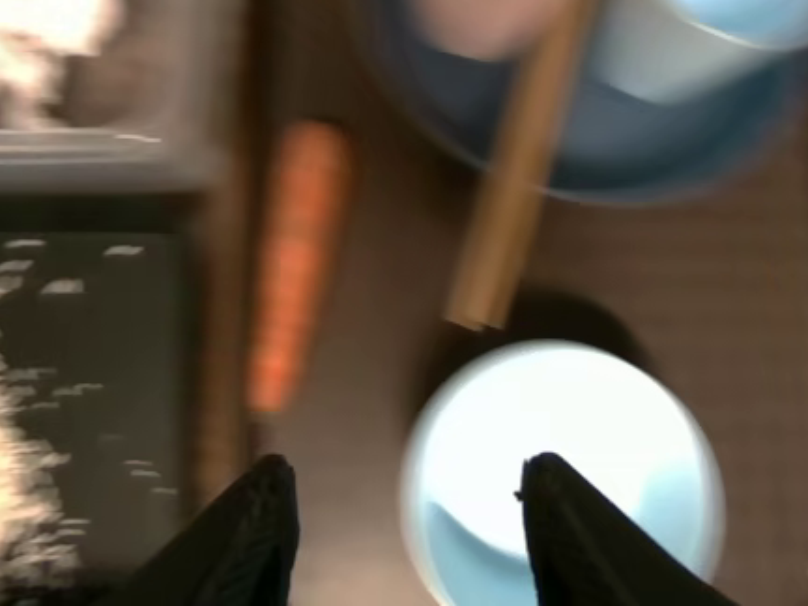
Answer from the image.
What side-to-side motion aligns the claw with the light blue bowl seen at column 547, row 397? 6.4 cm to the right.
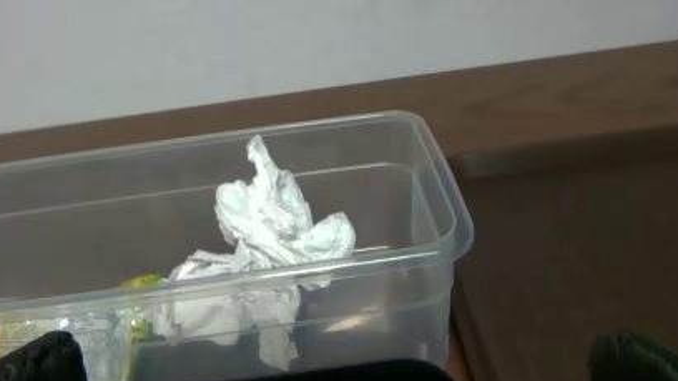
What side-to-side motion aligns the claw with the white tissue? 3.3 cm to the left.
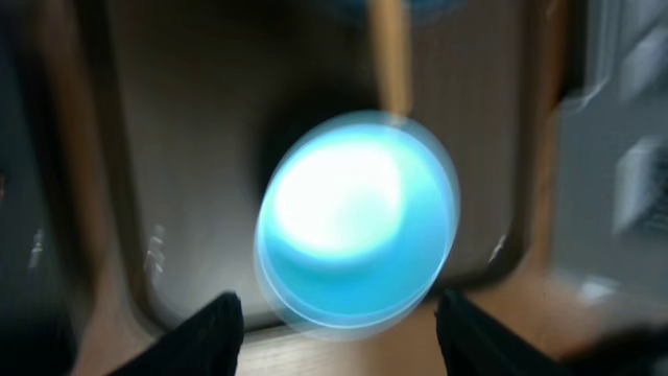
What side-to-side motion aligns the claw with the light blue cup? 1.5 cm to the right.
